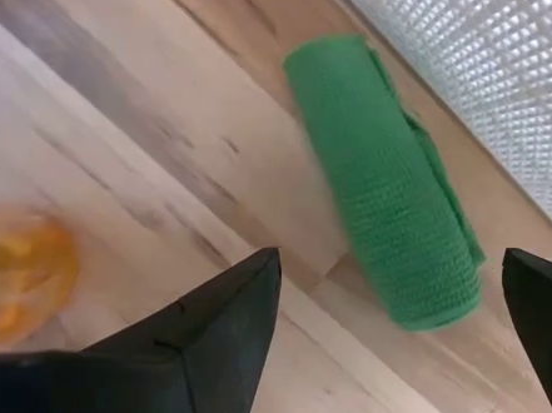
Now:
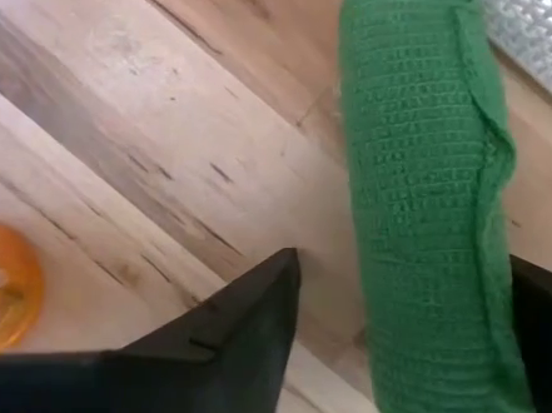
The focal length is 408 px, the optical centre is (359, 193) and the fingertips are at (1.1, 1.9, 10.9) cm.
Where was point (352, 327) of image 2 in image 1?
[326, 266]
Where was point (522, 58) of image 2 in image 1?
[445, 96]
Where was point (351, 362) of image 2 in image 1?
[324, 291]
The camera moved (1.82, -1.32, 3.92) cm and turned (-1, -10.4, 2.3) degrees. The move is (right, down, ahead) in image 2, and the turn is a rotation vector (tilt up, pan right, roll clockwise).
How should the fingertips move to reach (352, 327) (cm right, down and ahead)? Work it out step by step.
Same point in image 1: (326, 266)
Lens distortion: small
Without the rotation = (326, 266) rotated by (1, 10.4, -2.3) degrees = (403, 259)
Parallax in y = 259 − 327 = -68 px
Pixels from centre = 259 − 193 = 66 px
Depth = (focal length × move down − pixels from centre × move ahead) / parallax = (408 × (-1.32) − 66 × 3.92) / (-68) = (-538.56 − 258.72) / (-68) = -797.28 / (-68) = 11.7 cm
Right of the camera = (x − centre x) × depth / focal length = (352 − 359) × 11.7 / 408 = -0.2 cm
Down from the camera = (y − centre y) × depth / focal length = (327 − 193) × 11.7 / 408 = 3.8 cm
Offset = (right, down, depth) − fingertips = (-0.2, 3.8, 11.7) − (1.1, 1.9, 10.9) = (-1.3, 1.9, 0.8) cm
Is that point where the fingertips would close? no
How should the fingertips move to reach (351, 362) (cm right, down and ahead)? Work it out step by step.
Same point in image 1: (324, 291)
Lens distortion: small
Without the rotation = (324, 291) rotated by (1, 10.4, -2.3) degrees = (402, 283)
Parallax in y = 283 − 362 = -79 px
Pixels from centre = 283 − 193 = 90 px
Depth = (focal length × move down − pixels from centre × move ahead) / parallax = (408 × (-1.32) − 90 × 3.92) / (-79) = (-538.56 − 352.8) / (-79) = -891.36 / (-79) = 11.3 cm
Right of the camera = (x − centre x) × depth / focal length = (351 − 359) × 11.3 / 408 = -0.2 cm
Down from the camera = (y − centre y) × depth / focal length = (362 − 193) × 11.3 / 408 = 4.7 cm
Offset = (right, down, depth) − fingertips = (-0.2, 4.7, 11.3) − (1.1, 1.9, 10.9) = (-1.3, 2.8, 0.4) cm
Is that point where the fingertips would close? no
